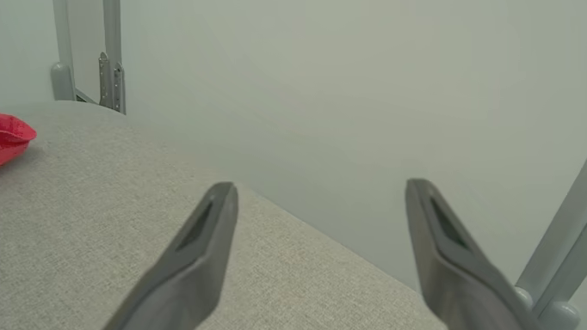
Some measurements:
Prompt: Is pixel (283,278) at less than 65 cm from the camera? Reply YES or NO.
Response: YES

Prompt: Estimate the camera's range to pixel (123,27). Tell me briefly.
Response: Around 95.2 cm.

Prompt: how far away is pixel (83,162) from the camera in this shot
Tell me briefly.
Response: Somewhere near 41.5 cm.

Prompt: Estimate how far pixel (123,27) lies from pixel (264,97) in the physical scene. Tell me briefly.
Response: 43.6 cm

